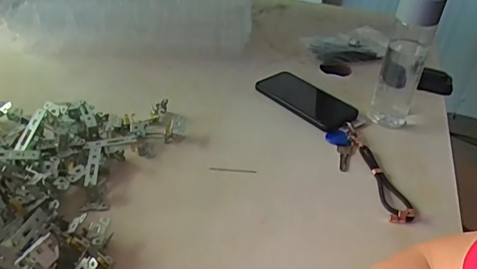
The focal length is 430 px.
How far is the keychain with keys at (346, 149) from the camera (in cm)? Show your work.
Edges: (345, 122), (406, 222)
Real span across the line of sight ~ 15.5 cm
Apparent span = sqrt((406 - 345)**2 + (222 - 122)**2) = 117 px
Distance from the camera = focal length * real span / apparent span = 430 * 15.5 / 117 = 57.0 cm
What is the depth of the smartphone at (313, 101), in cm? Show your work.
Edges: (263, 79), (345, 123)
Real span across the line of sight ~ 15.0 cm
Apparent span = sqrt((345 - 263)**2 + (123 - 79)**2) = 93 px
Distance from the camera = focal length * real span / apparent span = 430 * 15.0 / 93 = 69.4 cm
